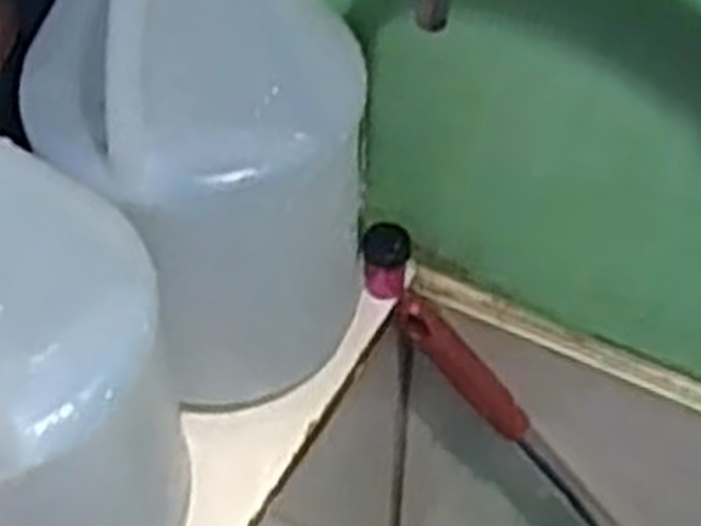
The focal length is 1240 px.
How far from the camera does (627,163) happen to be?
0.584 meters

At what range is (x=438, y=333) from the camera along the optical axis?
0.708m

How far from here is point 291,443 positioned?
63.3cm

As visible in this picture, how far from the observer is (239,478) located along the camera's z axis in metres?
0.620

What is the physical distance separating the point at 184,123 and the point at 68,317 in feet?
0.321

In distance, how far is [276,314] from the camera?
0.603m

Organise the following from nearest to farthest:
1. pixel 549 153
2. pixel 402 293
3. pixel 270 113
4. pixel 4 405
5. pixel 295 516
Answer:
pixel 4 405 → pixel 270 113 → pixel 549 153 → pixel 402 293 → pixel 295 516

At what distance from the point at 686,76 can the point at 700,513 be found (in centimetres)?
31.1

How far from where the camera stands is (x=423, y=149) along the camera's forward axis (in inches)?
25.58

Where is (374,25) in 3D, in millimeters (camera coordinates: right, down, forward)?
(12, -115, 599)

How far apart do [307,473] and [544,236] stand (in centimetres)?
40.0

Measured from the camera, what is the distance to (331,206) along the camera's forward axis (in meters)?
0.574

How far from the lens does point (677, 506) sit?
2.410ft

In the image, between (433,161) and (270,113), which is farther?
(433,161)

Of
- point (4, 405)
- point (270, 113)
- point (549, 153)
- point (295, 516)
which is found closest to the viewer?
point (4, 405)

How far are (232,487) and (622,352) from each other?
220 millimetres

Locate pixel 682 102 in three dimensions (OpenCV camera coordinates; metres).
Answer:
(0.148, -0.071, 0.543)

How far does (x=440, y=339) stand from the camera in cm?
70.8

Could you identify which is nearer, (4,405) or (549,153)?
(4,405)

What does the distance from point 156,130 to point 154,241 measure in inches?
1.85

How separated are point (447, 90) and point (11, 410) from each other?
276 mm

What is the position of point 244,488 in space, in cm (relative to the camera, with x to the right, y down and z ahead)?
(-5.2, 11.1, 61.9)

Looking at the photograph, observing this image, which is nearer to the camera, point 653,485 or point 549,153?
point 549,153
